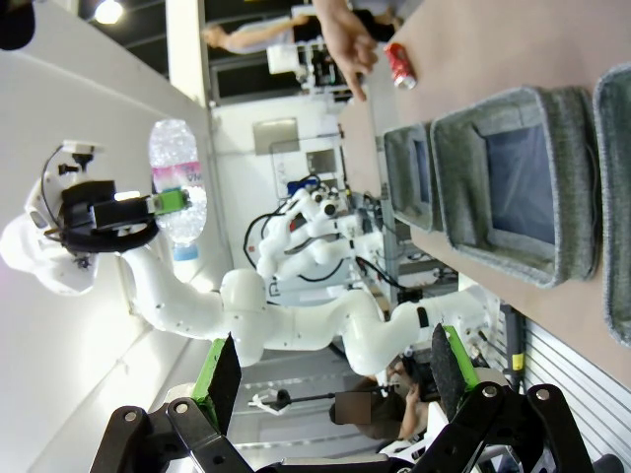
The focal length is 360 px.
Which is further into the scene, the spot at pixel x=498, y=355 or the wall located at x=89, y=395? the wall located at x=89, y=395
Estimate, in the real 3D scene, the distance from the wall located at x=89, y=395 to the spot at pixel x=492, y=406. 8.4 ft
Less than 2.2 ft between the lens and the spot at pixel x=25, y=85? no
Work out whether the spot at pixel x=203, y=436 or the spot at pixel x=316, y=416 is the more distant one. the spot at pixel x=316, y=416
